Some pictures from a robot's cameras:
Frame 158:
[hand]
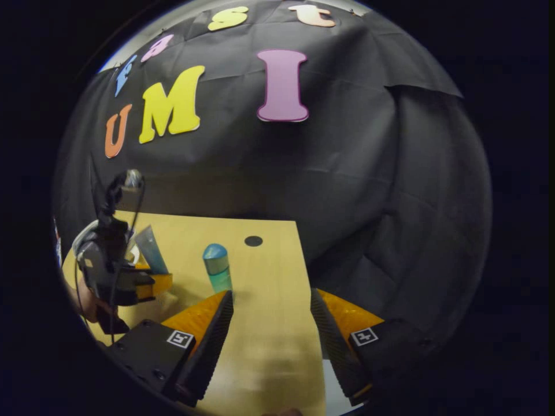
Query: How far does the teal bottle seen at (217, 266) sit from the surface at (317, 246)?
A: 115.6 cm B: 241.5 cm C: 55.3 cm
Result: C
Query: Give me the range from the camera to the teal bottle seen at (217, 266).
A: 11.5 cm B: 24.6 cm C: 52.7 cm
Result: B
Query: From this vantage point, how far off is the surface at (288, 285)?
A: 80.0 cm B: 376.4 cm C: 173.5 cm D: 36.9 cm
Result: D
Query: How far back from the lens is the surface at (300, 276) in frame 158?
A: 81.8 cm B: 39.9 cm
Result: B
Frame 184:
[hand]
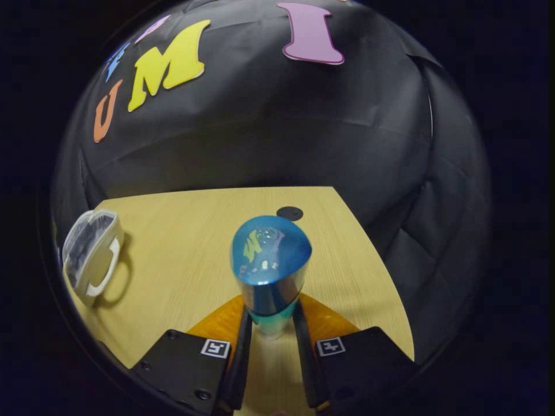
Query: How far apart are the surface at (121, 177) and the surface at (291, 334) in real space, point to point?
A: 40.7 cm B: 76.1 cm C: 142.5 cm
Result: B
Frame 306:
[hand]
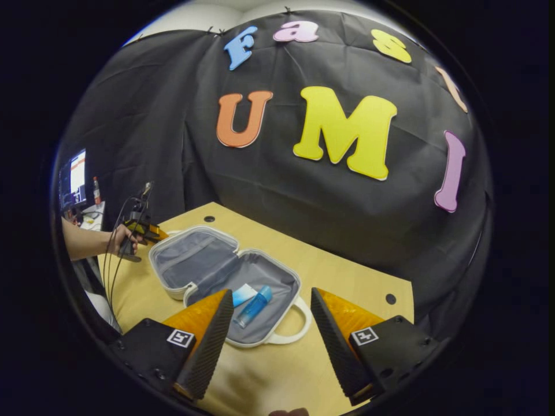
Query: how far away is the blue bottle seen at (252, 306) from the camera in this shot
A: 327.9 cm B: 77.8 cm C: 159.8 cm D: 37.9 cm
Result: D
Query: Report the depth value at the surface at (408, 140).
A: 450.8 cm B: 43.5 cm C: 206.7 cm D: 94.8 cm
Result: B
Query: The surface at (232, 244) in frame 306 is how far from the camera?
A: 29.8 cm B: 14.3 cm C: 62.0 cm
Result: C
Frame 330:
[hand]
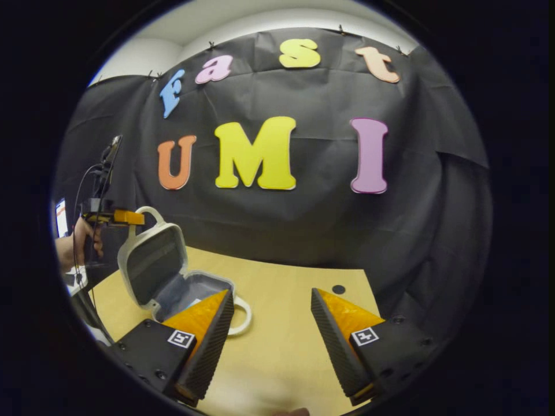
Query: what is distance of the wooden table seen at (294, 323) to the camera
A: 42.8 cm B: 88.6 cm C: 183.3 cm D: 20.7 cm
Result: A
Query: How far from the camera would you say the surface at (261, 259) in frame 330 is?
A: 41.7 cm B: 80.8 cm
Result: B
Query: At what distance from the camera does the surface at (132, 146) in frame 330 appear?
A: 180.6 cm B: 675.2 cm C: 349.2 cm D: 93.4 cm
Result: D
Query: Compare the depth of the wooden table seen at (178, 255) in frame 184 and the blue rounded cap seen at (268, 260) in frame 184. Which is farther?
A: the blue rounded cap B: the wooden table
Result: B
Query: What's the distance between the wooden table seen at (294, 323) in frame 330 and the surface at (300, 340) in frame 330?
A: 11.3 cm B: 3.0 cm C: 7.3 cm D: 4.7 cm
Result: C
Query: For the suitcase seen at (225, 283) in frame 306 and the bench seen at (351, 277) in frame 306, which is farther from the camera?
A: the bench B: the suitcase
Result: A
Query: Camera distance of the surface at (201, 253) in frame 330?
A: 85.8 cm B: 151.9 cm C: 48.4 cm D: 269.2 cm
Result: A
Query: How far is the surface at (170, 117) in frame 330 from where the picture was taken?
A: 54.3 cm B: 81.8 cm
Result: B
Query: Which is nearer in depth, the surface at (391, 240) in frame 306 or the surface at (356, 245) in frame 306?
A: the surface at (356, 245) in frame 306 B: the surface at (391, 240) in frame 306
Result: B
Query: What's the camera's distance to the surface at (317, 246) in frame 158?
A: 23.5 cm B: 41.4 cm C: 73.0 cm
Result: C
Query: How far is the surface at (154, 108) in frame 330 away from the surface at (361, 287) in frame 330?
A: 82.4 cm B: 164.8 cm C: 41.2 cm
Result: B
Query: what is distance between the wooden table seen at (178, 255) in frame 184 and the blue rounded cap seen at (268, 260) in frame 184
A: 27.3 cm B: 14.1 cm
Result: A
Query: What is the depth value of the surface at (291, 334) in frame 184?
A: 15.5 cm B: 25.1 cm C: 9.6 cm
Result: A
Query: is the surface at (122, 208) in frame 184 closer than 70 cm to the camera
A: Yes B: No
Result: A
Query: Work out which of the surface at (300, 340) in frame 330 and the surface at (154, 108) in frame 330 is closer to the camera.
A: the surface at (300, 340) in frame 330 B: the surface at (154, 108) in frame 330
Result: A
